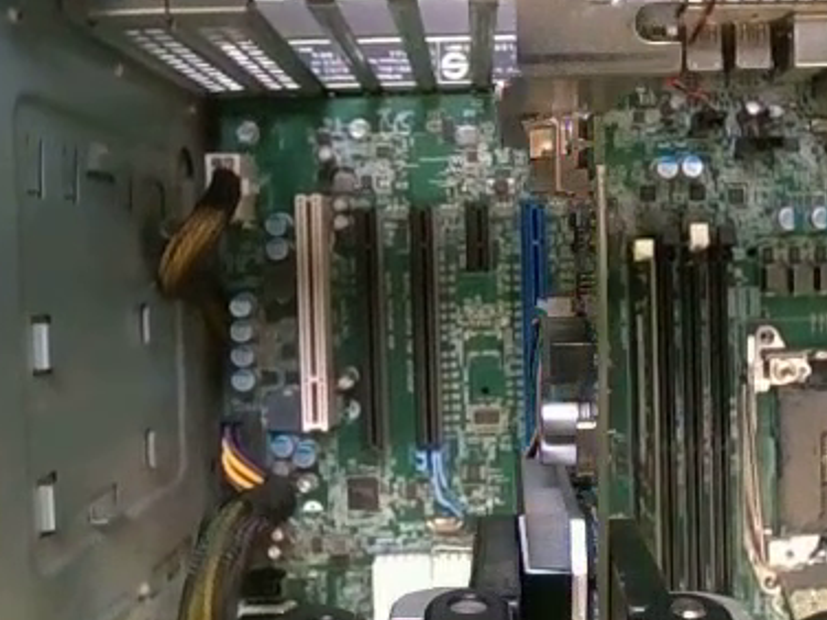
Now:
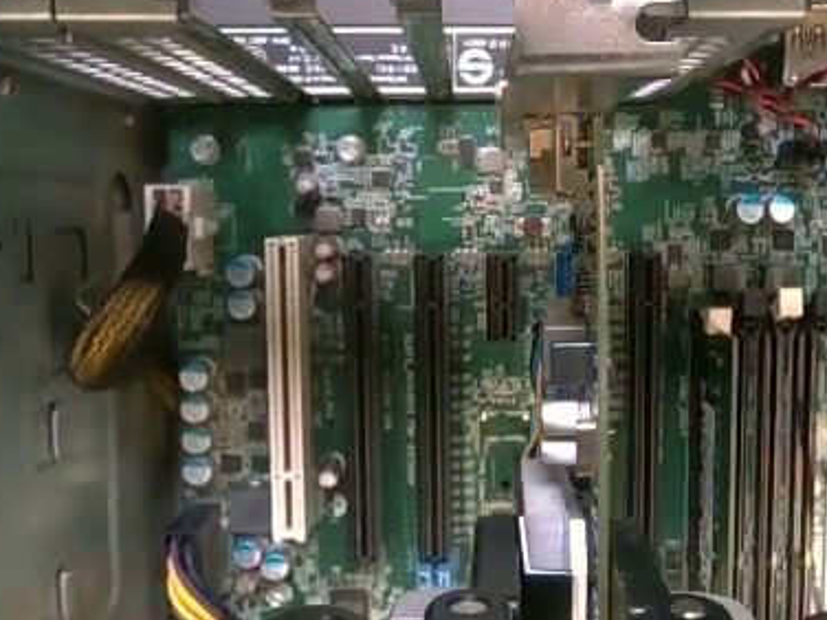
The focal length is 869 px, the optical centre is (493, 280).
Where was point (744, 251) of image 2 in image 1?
[667, 202]
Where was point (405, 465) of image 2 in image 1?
[405, 376]
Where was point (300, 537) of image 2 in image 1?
[324, 428]
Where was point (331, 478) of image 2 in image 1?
[347, 382]
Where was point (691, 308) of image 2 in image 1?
[626, 247]
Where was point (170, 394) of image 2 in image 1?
[221, 320]
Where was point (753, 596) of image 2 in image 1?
[686, 479]
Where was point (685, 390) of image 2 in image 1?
[624, 312]
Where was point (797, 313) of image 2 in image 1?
[704, 243]
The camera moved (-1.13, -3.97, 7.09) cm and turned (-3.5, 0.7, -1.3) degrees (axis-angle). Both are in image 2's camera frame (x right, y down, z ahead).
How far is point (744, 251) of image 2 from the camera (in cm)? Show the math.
Same point in image 1: (667, 202)
Lens distortion: small
Corrected for the turn = (667, 202) rotated by (3.5, -0.7, 1.3) degrees = (660, 152)
Disparity in y = 152 - 251 = -99 px
Pixels from centre = 152 - 280 = -128 px
Depth = (focal length * move down - pixels from centre * move ahead) / disparity = (869 * (-3.97) - (-128) * 7.09) / (-99) = (-3449.93 - (-907.52)) / (-99) = -2542.41 / (-99) = 25.7 cm
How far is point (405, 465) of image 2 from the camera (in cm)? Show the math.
Same point in image 1: (405, 376)
Lens distortion: small
Corrected for the turn = (405, 376) rotated by (3.5, -0.7, 1.3) degrees = (393, 321)
Disparity in y = 321 - 465 = -144 px
Pixels from centre = 321 - 280 = 41 px
Depth = (focal length * move down - pixels from centre * move ahead) / disparity = (869 * (-3.97) - 41 * 7.09) / (-144) = (-3449.93 - 290.69) / (-144) = -3740.62 / (-144) = 26.0 cm
